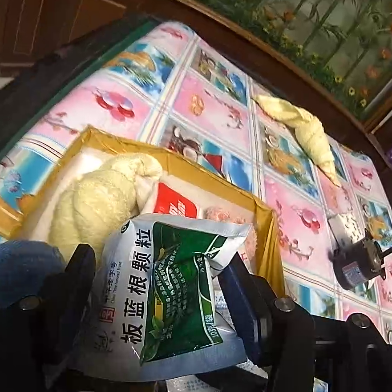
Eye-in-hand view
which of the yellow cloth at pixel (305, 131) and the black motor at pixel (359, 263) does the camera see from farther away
The yellow cloth
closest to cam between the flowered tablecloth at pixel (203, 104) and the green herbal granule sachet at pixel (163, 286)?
The green herbal granule sachet
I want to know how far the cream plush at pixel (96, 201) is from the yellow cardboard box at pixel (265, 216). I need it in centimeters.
About 15.9 centimeters
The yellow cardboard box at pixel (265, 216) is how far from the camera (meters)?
About 0.253 meters
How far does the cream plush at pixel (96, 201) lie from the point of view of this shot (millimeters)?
About 154 millimeters
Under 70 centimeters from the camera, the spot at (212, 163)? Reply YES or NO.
YES
